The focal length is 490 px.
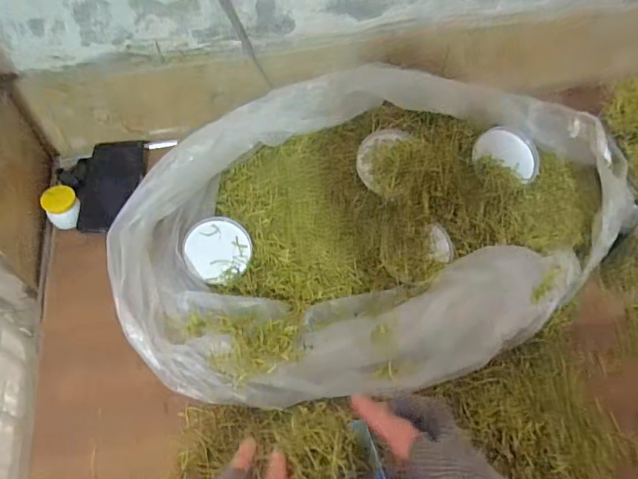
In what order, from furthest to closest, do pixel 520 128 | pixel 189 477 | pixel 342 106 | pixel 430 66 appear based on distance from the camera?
1. pixel 430 66
2. pixel 520 128
3. pixel 342 106
4. pixel 189 477

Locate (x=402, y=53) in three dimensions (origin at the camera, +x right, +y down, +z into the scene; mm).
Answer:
(124, -278, 735)

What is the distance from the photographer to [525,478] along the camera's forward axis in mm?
518

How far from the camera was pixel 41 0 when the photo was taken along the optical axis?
57.1 centimetres

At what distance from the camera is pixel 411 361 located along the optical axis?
0.505m

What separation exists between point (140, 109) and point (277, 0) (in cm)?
26.3

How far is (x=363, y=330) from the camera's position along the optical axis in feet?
1.801

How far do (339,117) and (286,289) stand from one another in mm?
216

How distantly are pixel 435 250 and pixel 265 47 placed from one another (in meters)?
0.369

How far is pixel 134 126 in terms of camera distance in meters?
0.746

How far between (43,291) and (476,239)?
0.564 m

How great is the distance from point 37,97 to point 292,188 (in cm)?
39.1

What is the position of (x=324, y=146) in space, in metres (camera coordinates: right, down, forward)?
(0.007, -0.118, 0.620)

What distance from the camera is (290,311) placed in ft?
1.854

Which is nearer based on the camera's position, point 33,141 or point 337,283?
point 337,283

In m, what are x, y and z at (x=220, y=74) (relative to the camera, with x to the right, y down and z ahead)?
(-0.144, -0.241, 0.700)

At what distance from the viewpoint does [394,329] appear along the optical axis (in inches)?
21.19

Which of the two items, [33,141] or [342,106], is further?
[33,141]

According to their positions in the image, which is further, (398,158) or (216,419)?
(398,158)

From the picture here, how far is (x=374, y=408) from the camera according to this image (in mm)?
397

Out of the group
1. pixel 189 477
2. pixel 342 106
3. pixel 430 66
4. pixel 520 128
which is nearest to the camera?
pixel 189 477

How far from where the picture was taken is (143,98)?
2.342ft

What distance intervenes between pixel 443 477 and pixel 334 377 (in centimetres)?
18.6
